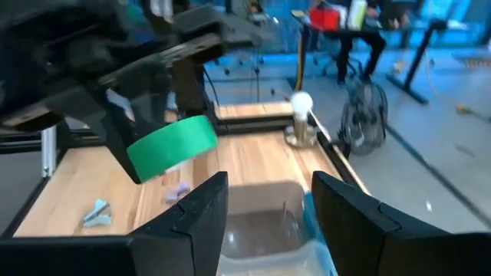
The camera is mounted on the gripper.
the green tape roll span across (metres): 0.025
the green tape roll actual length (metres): 0.060
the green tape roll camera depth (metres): 0.165
